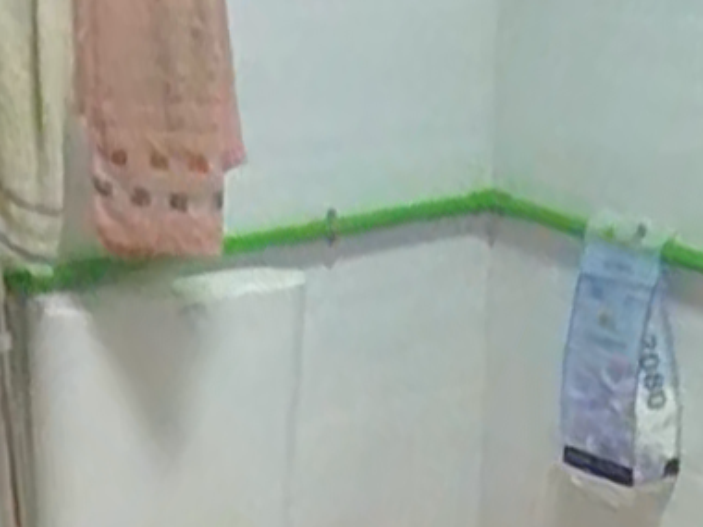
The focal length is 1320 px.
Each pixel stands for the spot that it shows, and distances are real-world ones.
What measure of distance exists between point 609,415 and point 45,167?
0.809 meters

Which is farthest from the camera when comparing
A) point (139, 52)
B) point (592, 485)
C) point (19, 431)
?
point (592, 485)

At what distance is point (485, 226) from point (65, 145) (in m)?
0.770

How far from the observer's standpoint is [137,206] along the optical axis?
1460 millimetres

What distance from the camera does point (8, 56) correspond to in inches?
56.79

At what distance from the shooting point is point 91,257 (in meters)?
1.486

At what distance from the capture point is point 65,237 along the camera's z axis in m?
1.492

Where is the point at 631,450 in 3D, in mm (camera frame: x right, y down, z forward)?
(375, 250, 1769)

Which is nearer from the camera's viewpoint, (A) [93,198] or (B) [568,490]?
(A) [93,198]

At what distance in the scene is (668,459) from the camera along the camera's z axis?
1.767 m

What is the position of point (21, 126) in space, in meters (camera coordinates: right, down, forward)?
(-0.367, -0.152, 1.462)

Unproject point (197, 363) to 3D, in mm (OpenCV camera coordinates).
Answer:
(-201, 130, 1708)

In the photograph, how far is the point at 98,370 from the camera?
1.616 metres

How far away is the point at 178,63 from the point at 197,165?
0.361 ft

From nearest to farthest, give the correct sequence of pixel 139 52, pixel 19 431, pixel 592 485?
pixel 139 52, pixel 19 431, pixel 592 485

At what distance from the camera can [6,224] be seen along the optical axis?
4.904 feet

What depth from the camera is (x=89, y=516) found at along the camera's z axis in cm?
164.8

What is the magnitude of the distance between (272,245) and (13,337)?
403mm

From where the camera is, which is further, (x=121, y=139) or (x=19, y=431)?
(x=19, y=431)

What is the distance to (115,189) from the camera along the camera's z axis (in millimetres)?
1460

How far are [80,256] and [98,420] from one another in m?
0.250

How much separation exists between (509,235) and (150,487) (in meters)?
0.682
